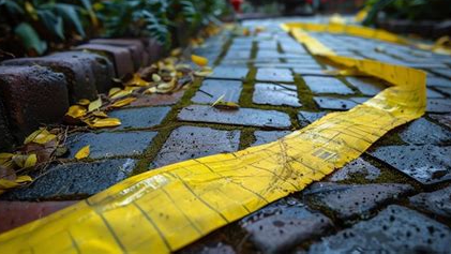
I want to know how far the wet brick at (75, 180) is from the yellow leaf at (40, 136).
Options: 19 mm | 131 mm | 37 mm | 69 mm
Answer: 131 mm
Tell me how far into the scene the yellow leaf at (40, 136) sits, measured from the camera.
Options: 1542 mm | 530 mm | 756 mm | 1080 mm
Answer: 530 mm
Quick sanity check: the mossy brick at (70, 71) more than 1000 mm out from the camera?
Options: Yes | No
Answer: No
Give me the range from the camera to the fallen leaf at (105, 122).
Options: 598 mm | 1177 mm | 426 mm | 839 mm
Answer: 598 mm
